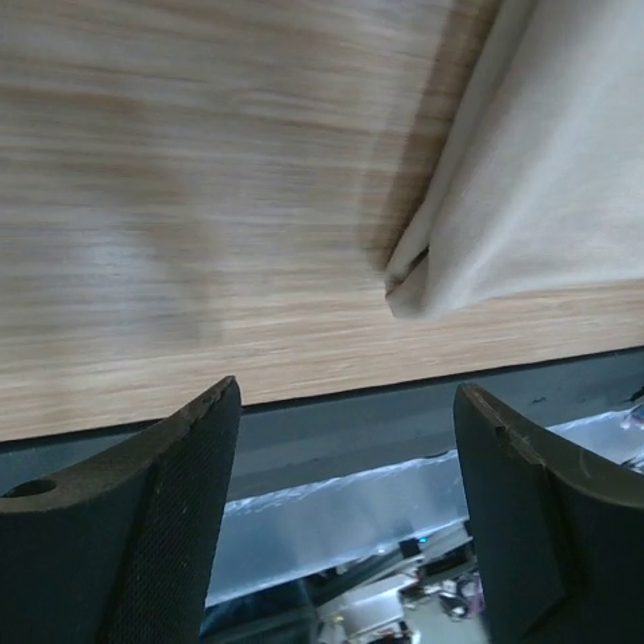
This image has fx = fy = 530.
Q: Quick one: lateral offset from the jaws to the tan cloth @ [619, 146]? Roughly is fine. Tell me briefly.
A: In the left-right direction, the tan cloth @ [619, 146] is displaced from the claw by 0.07m right.
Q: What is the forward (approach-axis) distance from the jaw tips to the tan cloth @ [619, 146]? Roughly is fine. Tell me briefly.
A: The remaining forward travel before the fingers are even with the tan cloth @ [619, 146] is 0.03m.
